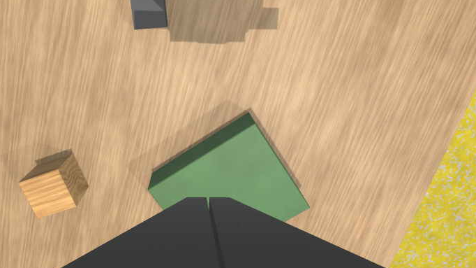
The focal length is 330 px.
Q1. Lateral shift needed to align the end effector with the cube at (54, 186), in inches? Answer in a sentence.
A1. Laterally, the cube at (54, 186) lies away from the gripper tips by 4.9 inches left.

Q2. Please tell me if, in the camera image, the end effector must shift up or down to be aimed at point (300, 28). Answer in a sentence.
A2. In this camera frame, the fingers aim at point (300, 28) once they move up.

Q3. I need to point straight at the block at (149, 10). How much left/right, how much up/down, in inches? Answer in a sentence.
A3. To center the block at (149, 10) on the tool axis, the gripper moves 1.5 inches left and 1.9 inches up.

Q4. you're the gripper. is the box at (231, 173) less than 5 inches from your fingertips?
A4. No.

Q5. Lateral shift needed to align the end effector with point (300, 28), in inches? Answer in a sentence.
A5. The lateral shift required before the jaws line up with point (300, 28) is 3.7 inches right.

